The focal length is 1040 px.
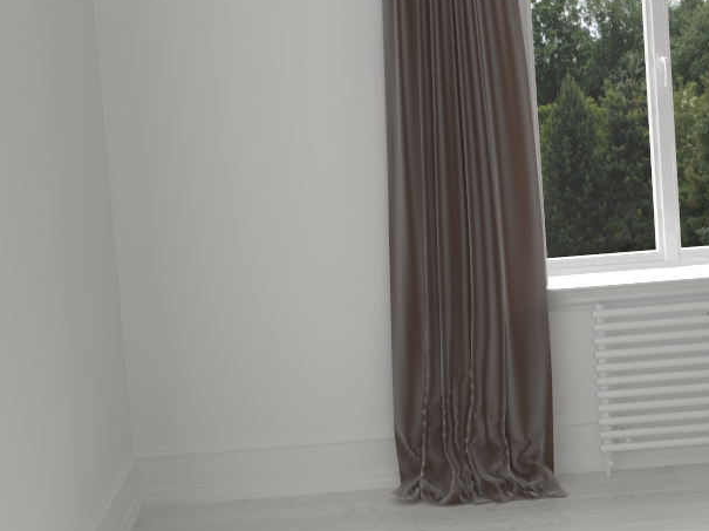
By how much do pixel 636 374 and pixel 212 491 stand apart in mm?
1583

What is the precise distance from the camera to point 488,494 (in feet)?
11.6

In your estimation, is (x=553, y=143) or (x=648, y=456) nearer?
(x=648, y=456)

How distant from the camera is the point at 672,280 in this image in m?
3.69

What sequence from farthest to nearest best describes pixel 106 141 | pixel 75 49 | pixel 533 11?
pixel 533 11 > pixel 106 141 > pixel 75 49

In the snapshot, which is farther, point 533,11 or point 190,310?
point 533,11

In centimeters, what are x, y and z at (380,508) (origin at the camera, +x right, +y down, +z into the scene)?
(9, 82, 355)

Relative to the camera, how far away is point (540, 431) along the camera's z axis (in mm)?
3653

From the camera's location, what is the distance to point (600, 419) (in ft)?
12.1

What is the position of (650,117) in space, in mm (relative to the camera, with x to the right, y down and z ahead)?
(1148, -574, 4073)

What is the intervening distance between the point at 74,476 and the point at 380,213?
1.45 metres

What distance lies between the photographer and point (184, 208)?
3.66 metres

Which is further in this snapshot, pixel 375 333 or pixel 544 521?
pixel 375 333

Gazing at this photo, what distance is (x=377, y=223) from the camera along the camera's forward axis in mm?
3705

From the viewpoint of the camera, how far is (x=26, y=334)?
7.91 ft

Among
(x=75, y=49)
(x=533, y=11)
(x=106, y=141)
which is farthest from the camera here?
(x=533, y=11)

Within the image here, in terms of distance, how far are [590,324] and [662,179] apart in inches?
27.9

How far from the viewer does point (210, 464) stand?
3.74 metres

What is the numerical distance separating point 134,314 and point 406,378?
990 millimetres

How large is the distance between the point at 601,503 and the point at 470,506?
1.39 ft

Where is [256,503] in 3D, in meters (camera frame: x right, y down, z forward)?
(-0.35, 0.84, 3.68)

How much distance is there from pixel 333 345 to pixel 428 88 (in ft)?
3.17

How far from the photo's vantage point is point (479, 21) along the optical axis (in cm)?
356
